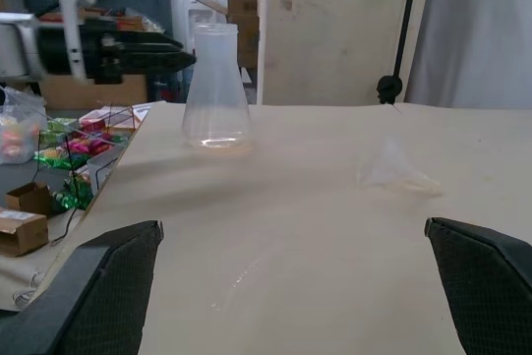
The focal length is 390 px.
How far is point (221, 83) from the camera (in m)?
0.420
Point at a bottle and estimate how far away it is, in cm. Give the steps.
Position in the image: (217, 124)
Opposite edges: (216, 24), (216, 150)
Apparent span = 150 - 24 = 126 px
True span ~ 13.4 cm
Depth = focal length * true span / apparent span = 390 * 13.4 / 126 = 41.5 cm
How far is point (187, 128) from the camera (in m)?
0.449
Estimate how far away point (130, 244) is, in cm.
8.2
